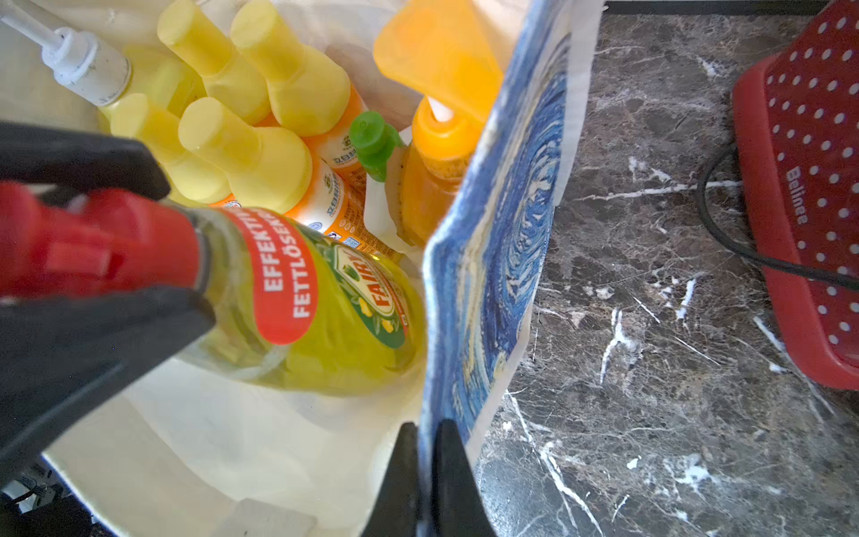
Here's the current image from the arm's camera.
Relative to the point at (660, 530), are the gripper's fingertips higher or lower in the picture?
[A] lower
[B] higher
[B]
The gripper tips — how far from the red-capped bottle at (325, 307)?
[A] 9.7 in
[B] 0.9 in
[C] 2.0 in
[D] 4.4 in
[C]
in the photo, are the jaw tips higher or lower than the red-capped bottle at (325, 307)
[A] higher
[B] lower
[B]
